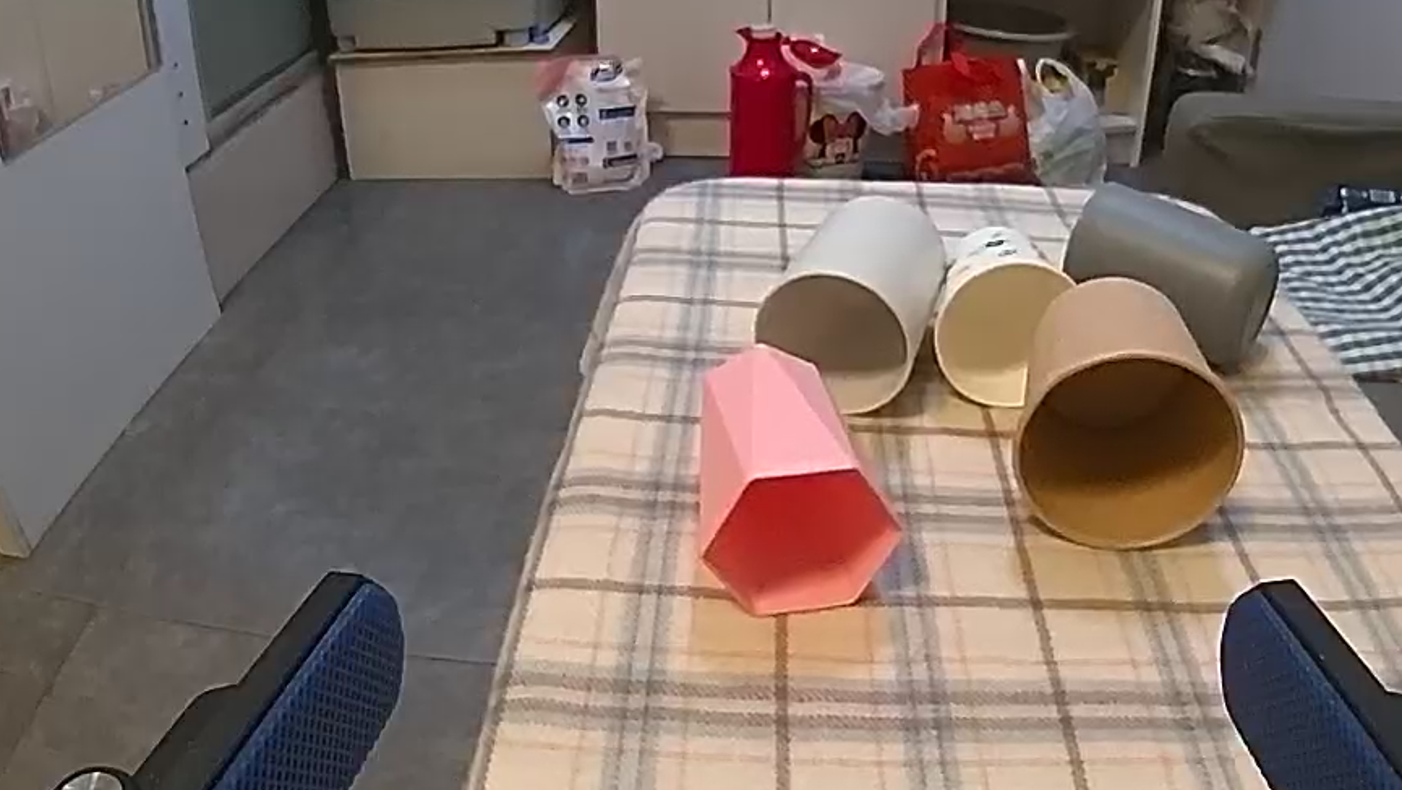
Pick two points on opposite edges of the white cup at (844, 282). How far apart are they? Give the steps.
True span ≈ 6.8 cm
Edges: (798, 249), (924, 340)
Span in pixels = √((924 - 798)² + (340 - 249)²) = 155 px
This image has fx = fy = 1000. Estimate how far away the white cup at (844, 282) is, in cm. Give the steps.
Distance from the camera = focal length × true span / span in pixels = 1000 × 6.8 / 155 = 43.9 cm
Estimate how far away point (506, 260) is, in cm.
167.6
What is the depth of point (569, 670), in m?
0.309
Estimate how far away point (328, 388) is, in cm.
130.6
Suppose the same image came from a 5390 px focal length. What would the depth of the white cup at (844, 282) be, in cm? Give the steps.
Distance from the camera = focal length × true span / span in pixels = 5390 × 6.8 / 155 = 236.5 cm
